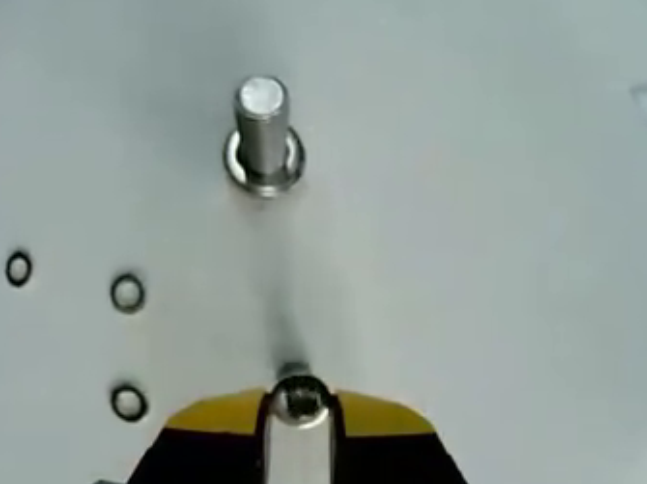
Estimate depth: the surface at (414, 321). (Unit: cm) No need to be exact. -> The surface at (414, 321) has a depth from the camera of 19 cm.
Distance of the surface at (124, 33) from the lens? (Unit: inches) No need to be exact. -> The camera sees the surface at (124, 33) at a depth of 8 in.
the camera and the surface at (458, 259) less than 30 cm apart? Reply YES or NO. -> YES
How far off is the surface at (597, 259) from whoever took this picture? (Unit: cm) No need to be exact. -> In camera coordinates, the surface at (597, 259) has a depth of 21 cm.
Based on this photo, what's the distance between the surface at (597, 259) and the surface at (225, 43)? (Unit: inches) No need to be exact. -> The actual distance between the surface at (597, 259) and the surface at (225, 43) is close to 10 in.
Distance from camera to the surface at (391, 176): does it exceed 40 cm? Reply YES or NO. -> NO
